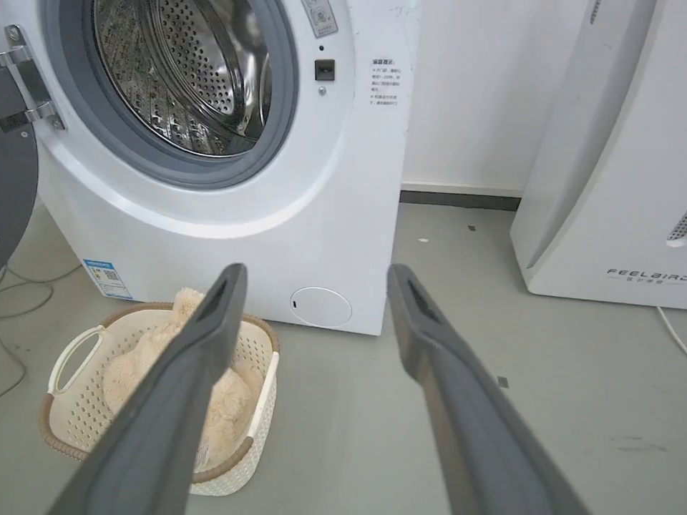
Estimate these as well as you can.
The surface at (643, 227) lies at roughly 0.612 meters from the camera.
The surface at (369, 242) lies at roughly 0.519 meters from the camera.
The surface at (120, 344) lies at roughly 0.538 meters from the camera.
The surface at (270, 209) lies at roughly 0.522 meters from the camera.
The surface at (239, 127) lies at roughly 0.833 meters from the camera.
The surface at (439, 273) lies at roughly 0.838 meters from the camera.
